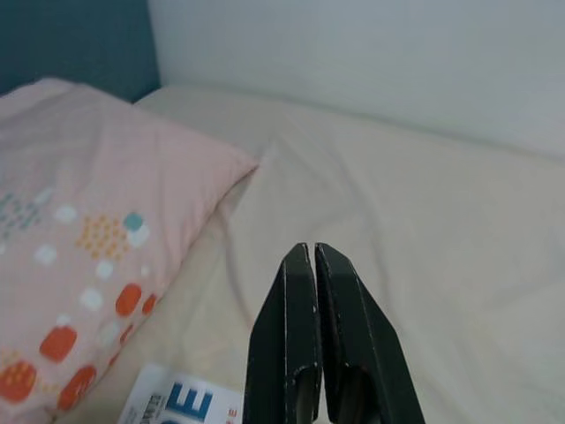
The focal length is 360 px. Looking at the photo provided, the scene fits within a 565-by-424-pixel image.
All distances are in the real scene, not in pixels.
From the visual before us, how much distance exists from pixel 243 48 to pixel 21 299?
69.2 centimetres

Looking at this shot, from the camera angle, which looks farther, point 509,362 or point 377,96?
point 377,96

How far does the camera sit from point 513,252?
0.556 meters

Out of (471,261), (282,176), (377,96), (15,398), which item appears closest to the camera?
(15,398)

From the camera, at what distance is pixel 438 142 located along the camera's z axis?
79.1cm

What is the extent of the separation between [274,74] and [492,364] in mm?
707

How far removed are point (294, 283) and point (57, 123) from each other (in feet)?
1.794

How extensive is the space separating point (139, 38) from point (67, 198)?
1.841 ft

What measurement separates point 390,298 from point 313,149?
355mm

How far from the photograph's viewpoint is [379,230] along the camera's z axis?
1.870 feet

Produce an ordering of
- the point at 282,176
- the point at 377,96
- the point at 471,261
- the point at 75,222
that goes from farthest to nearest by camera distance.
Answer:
the point at 377,96 > the point at 282,176 > the point at 471,261 > the point at 75,222

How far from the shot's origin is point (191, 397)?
14.03 inches

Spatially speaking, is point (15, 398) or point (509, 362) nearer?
point (15, 398)

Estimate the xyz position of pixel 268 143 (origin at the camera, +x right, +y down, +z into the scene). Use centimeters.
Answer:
(-2.7, -13.6, 73.7)

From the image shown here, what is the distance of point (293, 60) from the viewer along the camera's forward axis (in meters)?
0.820

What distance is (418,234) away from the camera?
570 millimetres

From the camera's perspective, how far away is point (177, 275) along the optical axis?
0.489 m

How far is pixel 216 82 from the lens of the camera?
0.894 meters

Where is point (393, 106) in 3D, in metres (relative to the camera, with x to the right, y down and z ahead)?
(0.256, -0.240, 0.831)

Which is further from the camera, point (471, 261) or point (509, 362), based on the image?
point (471, 261)

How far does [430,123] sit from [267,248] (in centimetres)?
54.1

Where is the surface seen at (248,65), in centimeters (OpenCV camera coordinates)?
(-7.9, -34.2, 85.2)

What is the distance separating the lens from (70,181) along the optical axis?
0.429 metres
